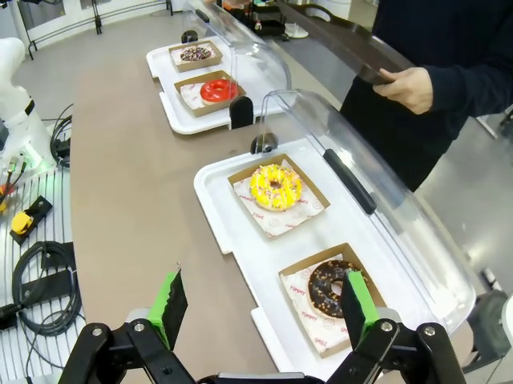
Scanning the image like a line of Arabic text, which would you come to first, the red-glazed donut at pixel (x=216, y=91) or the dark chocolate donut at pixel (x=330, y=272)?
the dark chocolate donut
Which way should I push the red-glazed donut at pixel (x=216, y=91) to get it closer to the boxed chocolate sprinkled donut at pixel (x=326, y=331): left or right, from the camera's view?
right
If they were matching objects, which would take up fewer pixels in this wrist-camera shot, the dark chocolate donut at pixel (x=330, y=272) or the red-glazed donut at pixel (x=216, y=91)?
the red-glazed donut
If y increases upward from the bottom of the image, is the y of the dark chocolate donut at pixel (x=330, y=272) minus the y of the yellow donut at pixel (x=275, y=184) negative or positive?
negative
